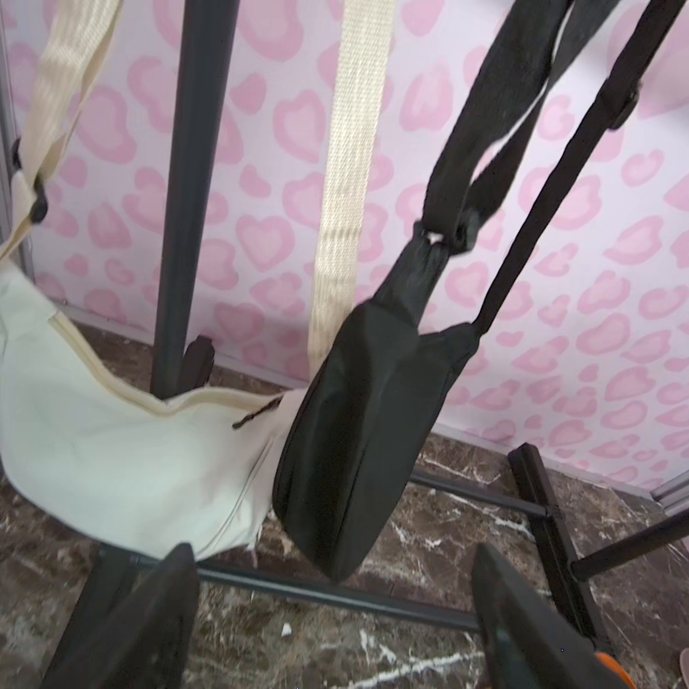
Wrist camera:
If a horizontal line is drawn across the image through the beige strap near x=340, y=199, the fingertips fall below it.
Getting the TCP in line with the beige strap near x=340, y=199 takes 0.003 metres to the right and 0.063 metres up.
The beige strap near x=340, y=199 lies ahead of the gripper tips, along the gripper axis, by 0.125 metres.
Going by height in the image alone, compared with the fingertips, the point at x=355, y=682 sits lower.
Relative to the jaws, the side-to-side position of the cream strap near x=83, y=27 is 0.096 metres to the left.
